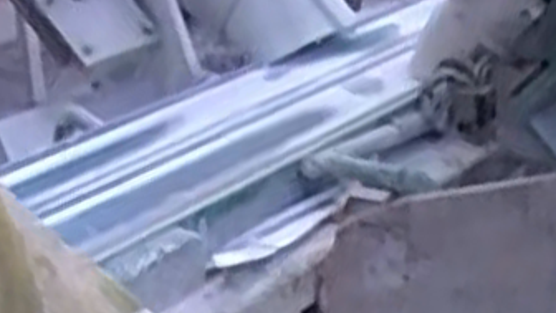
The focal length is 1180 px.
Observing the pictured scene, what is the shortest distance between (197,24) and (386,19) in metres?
0.347

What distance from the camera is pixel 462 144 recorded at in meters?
1.569

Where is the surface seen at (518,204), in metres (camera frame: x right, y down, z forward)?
(0.261, 0.052, 1.300)

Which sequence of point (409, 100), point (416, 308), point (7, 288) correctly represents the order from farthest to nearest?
point (409, 100) > point (416, 308) > point (7, 288)

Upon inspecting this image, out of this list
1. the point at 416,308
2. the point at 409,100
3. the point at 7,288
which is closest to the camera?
the point at 7,288

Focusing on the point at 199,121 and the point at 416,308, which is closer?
the point at 416,308

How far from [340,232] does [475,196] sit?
153 millimetres

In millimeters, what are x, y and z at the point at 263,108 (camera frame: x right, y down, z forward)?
(-21, -71, 1736)

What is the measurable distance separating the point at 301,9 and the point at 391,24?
7.56 inches

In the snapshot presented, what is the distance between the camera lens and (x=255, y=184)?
4.880 feet

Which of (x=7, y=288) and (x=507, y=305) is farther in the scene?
(x=507, y=305)

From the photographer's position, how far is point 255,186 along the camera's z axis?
58.55 inches

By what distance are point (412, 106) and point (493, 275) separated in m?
0.348

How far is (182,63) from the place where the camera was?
5.936 ft

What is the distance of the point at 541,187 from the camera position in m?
1.305

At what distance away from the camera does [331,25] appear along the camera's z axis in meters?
1.841

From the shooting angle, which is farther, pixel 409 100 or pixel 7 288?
pixel 409 100

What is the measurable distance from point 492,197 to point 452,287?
0.107 m

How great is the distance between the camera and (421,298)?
51.78 inches

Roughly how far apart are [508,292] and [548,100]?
8.69 inches

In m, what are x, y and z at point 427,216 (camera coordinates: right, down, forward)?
(0.163, 0.065, 1.306)

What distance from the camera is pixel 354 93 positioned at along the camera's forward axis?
1692mm

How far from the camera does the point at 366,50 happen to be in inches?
71.73
